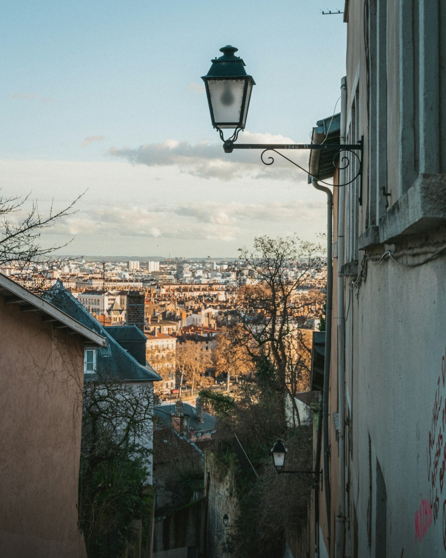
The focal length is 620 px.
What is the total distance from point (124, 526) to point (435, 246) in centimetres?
1234

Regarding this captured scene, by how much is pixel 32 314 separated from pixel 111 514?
6.19 metres

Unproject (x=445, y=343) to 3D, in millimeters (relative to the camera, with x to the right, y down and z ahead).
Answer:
(730, 211, 2031)

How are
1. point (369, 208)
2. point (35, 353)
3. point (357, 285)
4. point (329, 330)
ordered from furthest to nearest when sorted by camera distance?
point (329, 330) > point (35, 353) > point (357, 285) > point (369, 208)

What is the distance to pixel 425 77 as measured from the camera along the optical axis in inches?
91.7

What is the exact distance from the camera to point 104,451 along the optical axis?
41.3 feet

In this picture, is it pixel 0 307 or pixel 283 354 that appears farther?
pixel 283 354

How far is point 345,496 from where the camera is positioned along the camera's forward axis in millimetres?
6902

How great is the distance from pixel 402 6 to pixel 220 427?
20832 mm

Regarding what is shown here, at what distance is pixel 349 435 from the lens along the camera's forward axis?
22.3ft

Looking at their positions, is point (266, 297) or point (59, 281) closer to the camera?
point (59, 281)

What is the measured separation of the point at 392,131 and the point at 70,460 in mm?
7122

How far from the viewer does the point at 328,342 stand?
9.63 metres

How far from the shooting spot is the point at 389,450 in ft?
11.3

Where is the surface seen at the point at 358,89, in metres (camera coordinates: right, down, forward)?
(1.29, -1.80, 5.89)

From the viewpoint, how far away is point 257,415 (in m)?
21.6

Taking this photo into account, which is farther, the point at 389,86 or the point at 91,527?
the point at 91,527

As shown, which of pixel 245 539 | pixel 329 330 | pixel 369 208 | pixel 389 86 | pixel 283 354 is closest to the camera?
pixel 389 86

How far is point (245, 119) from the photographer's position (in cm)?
523

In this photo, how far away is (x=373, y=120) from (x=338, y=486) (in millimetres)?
5011

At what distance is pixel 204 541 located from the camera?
21.5m

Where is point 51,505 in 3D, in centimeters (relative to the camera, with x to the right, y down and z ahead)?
(-226, 298, 817)

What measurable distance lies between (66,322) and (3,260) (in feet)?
17.8
